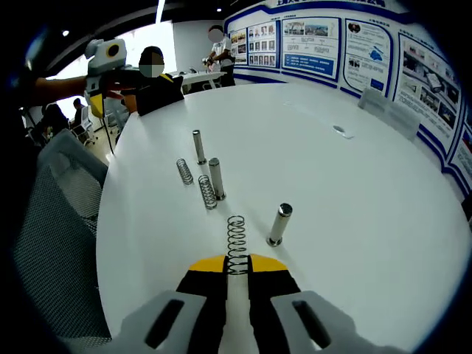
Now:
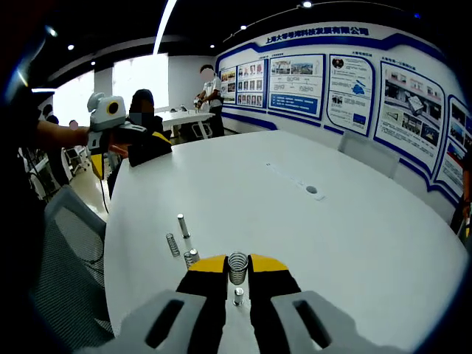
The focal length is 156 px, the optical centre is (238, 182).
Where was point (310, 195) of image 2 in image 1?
[337, 132]
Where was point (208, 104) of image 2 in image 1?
[218, 64]
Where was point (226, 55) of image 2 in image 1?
[235, 18]
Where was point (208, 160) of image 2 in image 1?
[224, 101]
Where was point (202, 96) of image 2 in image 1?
[212, 56]
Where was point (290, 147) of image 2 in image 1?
[310, 95]
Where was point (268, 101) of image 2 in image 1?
[281, 61]
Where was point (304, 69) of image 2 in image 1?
[318, 31]
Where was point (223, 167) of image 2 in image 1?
[241, 105]
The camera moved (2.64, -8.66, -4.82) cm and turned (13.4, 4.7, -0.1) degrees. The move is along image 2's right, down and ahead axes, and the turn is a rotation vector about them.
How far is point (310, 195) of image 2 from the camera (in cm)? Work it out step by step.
Match in image 1: (337, 132)
Lens distortion: too large to triangulate
Estimated depth ≈ 43.7 cm
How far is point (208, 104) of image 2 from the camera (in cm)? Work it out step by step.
Match in image 1: (218, 64)
Lens distortion: too large to triangulate
Estimated depth ≈ 252.3 cm
